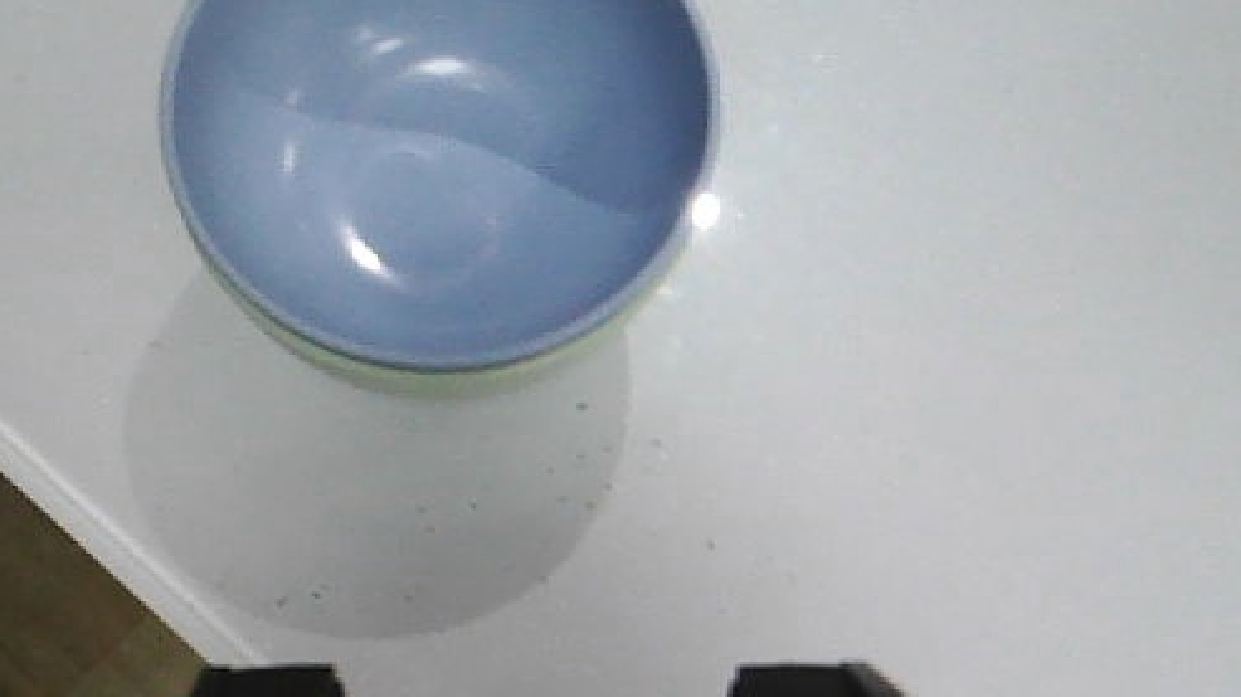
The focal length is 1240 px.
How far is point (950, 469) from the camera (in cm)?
35.1
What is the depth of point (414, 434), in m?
0.349
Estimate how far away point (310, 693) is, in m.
0.104
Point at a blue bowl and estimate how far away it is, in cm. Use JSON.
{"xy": [441, 79], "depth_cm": 35.8}
